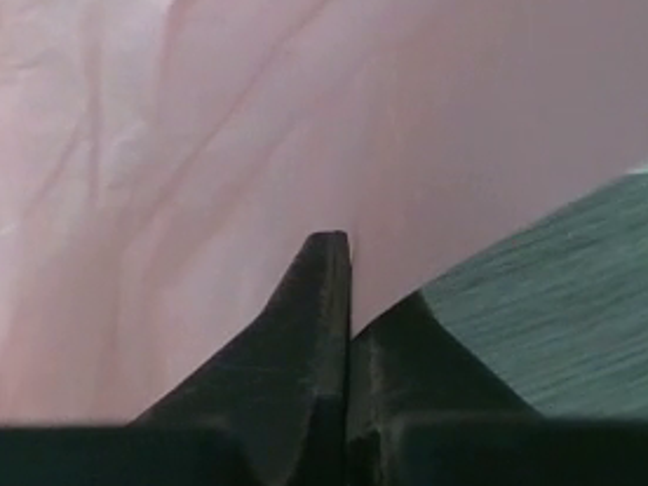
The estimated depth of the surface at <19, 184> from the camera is 0.266 m.
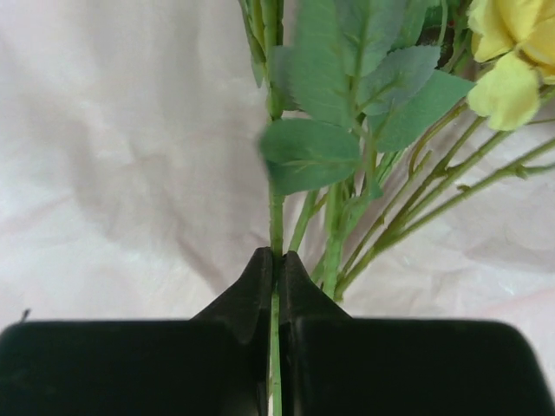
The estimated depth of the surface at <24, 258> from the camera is 0.181 m.
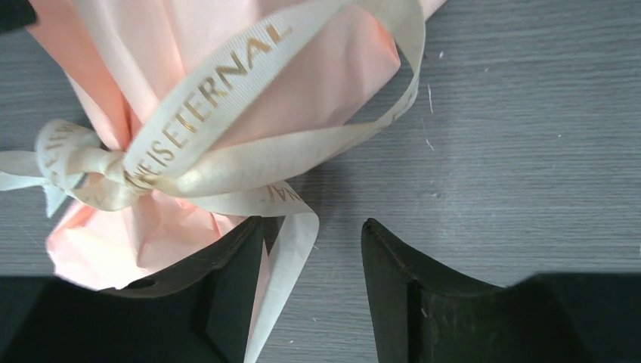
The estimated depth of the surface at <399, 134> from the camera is 0.194 m.
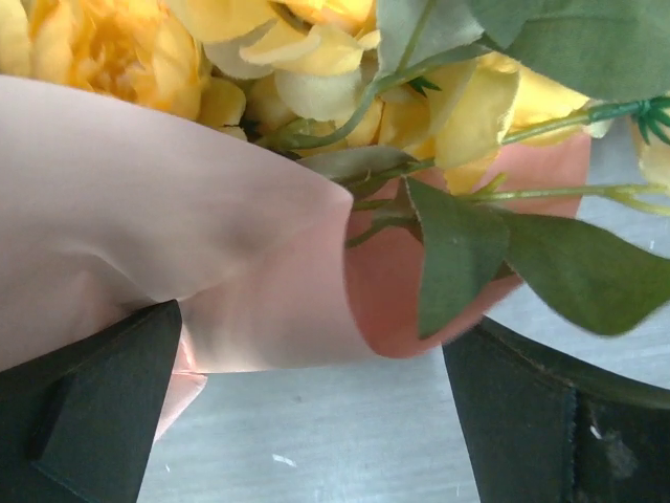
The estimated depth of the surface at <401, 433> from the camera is 0.177 m.
